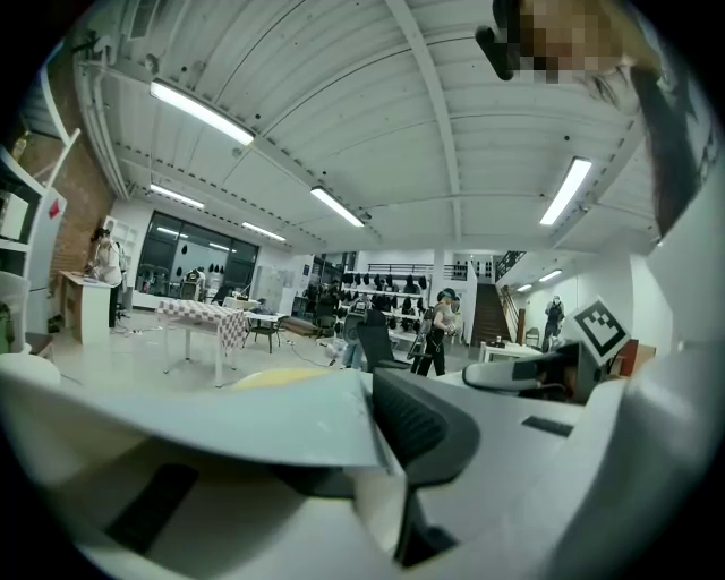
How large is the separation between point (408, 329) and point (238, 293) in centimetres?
406.6

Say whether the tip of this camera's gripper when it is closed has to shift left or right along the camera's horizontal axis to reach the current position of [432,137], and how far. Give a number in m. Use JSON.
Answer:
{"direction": "right", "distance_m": 0.727}

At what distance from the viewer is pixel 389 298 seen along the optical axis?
3.506 meters

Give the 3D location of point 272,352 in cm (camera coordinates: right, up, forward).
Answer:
(-161.5, -116.6, 274.8)

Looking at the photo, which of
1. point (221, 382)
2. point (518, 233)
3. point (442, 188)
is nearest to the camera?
point (221, 382)

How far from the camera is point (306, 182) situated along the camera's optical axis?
2193 mm

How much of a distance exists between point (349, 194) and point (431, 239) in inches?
84.12

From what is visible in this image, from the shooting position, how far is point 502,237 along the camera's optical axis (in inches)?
114.41

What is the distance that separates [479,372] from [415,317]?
311.2 centimetres

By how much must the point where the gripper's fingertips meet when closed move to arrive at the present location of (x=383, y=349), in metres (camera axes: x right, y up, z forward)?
(0.207, -0.582, 1.585)

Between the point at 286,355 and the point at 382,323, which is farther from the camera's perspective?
the point at 286,355

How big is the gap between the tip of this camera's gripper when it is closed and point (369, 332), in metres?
1.616

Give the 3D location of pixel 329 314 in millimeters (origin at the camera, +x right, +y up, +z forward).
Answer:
(-890, -703, 4459)

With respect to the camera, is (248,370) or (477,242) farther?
(477,242)

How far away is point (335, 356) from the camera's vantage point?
3128mm

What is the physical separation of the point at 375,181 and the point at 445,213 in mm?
1394

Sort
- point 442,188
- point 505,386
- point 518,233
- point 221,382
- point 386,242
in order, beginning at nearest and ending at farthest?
point 505,386 < point 221,382 < point 442,188 < point 518,233 < point 386,242

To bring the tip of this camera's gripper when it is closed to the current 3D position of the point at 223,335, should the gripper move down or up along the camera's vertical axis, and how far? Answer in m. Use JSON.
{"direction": "down", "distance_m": 0.419}

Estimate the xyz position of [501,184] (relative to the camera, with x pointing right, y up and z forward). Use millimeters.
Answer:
(1833, 1377, 1676)

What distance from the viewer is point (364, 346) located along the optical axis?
1547mm

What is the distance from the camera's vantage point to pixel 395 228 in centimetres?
371.1

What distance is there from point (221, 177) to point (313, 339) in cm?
416.7

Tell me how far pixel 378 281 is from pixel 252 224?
10.774ft

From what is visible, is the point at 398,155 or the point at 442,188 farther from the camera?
the point at 442,188

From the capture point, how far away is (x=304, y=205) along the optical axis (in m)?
3.193

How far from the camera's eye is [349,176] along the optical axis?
224.0 centimetres

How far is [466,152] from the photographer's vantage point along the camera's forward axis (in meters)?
1.425
